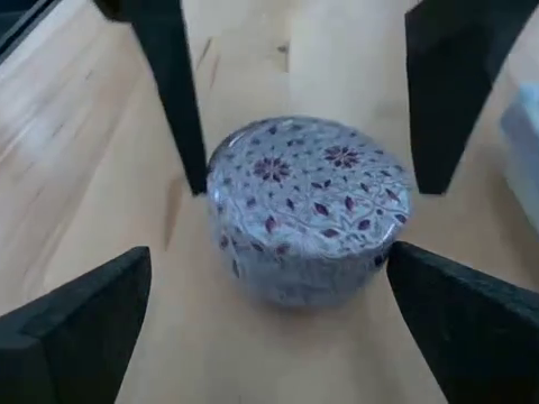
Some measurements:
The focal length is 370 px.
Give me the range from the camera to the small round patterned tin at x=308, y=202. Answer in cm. 9.9
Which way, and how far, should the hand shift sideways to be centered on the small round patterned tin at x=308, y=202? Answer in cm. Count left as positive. -0.8
